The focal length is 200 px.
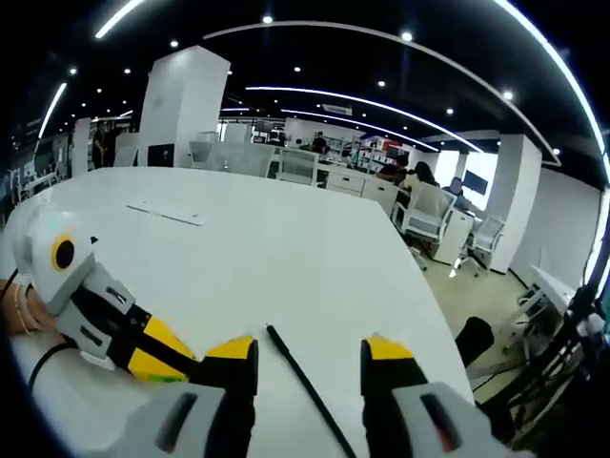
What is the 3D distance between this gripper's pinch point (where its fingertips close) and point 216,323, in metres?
0.117

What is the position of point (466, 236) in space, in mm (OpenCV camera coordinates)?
(2110, -100, 2057)

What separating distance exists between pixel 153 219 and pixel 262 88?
18.186ft

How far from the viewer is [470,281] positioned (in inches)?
79.32

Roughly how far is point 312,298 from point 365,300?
2.91 inches

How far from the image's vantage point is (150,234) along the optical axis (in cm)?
29.1

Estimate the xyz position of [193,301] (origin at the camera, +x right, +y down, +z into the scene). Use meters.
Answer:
(-0.128, 0.065, 0.194)

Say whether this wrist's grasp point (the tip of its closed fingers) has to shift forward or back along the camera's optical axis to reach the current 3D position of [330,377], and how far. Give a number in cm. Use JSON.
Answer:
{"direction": "forward", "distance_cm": 2.1}

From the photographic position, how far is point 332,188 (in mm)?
2175

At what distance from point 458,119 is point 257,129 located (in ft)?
16.997

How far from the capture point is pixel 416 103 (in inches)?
130.42

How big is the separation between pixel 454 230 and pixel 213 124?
162.46 inches

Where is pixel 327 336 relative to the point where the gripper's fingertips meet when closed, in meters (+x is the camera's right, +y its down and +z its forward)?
(0.009, 0.041, 0.065)

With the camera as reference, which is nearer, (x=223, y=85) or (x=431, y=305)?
(x=431, y=305)

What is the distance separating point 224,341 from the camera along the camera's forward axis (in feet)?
0.529

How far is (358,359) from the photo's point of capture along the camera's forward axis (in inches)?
6.68

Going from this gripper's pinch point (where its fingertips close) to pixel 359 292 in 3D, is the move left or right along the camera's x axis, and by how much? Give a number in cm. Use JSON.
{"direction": "right", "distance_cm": 6.1}

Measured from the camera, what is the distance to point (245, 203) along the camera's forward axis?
51.4cm

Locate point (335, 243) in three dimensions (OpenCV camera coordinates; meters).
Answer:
(0.056, 0.000, 0.394)

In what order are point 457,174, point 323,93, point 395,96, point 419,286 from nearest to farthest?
point 419,286
point 395,96
point 323,93
point 457,174

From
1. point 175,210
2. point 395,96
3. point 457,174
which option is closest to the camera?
point 175,210

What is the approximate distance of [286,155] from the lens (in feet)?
6.938

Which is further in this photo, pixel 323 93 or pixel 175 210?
pixel 323 93

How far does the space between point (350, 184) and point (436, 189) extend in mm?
936

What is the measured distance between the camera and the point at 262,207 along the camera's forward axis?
512 millimetres

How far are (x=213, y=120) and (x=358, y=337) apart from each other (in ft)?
12.662
